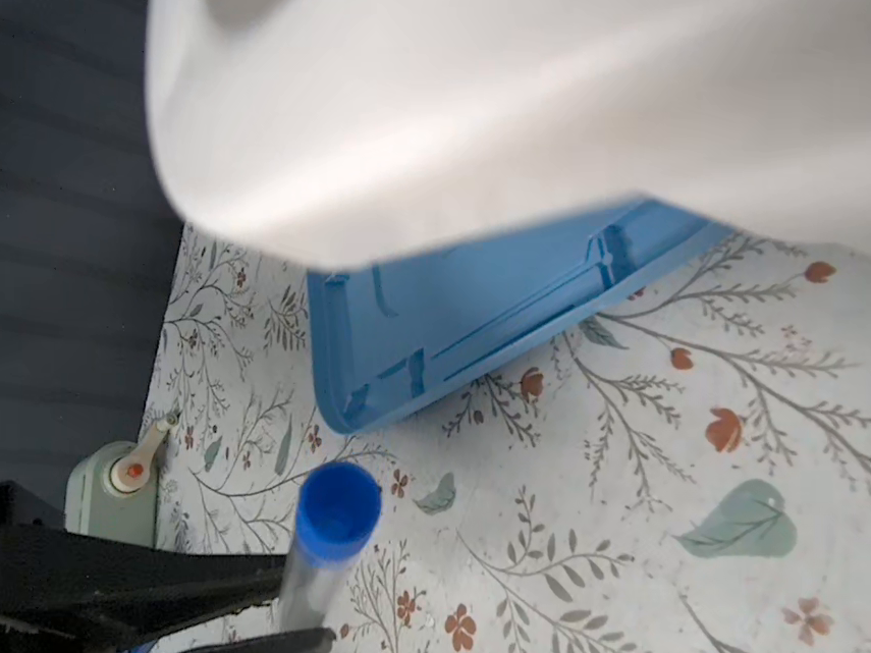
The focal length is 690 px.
The breadth of the blue plastic lid at [342, 494] is about 15 mm.
